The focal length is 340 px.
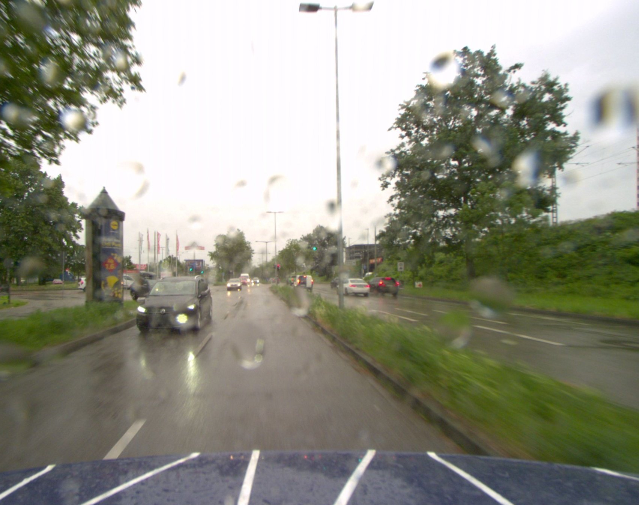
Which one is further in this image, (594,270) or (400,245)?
(400,245)

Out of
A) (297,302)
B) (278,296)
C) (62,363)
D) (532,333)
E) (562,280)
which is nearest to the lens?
(62,363)

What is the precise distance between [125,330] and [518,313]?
58.5ft

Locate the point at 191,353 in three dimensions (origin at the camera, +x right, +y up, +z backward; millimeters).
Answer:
(-2894, -2249, -7086)

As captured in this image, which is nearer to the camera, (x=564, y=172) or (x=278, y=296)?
(x=278, y=296)

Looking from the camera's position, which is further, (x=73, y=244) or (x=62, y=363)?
(x=73, y=244)

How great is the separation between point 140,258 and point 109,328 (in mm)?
70297

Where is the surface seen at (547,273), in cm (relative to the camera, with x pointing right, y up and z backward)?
(1717, -183, -3057)

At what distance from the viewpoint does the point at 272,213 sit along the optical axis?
152ft

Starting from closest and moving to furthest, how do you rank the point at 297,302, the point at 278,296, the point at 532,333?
1. the point at 532,333
2. the point at 297,302
3. the point at 278,296

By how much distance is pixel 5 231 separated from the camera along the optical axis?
4807 cm

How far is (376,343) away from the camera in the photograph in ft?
20.2

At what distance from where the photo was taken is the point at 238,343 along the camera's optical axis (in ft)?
27.0

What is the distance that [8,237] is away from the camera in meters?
48.8

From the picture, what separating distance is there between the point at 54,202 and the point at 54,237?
8.46 m

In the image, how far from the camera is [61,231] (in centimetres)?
5280

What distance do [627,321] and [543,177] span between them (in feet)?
56.6

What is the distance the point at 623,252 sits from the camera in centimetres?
2702

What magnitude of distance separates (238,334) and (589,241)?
3169 cm

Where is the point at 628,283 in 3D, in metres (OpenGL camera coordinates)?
(17.34, -1.95, -23.52)

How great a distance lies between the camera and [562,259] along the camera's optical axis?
31.4m

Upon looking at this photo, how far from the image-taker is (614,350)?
9163 millimetres

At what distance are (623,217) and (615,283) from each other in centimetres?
949
